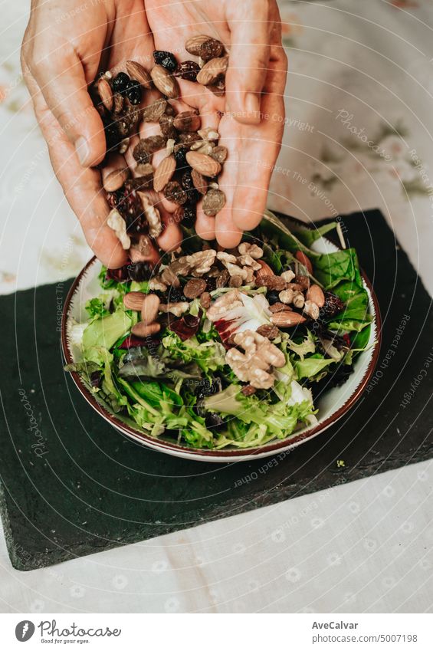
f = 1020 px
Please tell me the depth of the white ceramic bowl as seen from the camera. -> ~63.4 centimetres
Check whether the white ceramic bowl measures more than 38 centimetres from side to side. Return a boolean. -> false
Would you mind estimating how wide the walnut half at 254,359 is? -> ~2.9 centimetres
